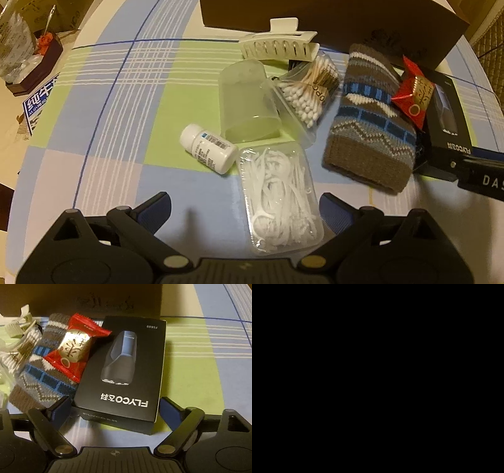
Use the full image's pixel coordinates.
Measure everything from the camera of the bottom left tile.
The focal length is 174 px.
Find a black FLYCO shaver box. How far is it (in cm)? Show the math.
Pixel: (124, 368)
Opposite edges: (87, 362), (161, 378)
Span in the image = sqrt((161 - 87)**2 + (378 - 362)**2) = 76 px
True span ~ 7.8 cm
Distance from the camera = focal length * true span / span in the image = 174 * 7.8 / 76 = 17.9 cm
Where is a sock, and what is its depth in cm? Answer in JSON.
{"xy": [45, 368], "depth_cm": 19.1}
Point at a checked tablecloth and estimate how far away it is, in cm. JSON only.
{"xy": [219, 348], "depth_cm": 22.0}
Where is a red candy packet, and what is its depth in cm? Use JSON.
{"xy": [75, 348], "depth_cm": 17.4}
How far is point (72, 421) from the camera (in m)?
0.190
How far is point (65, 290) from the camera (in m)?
0.236
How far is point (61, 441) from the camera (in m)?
0.062
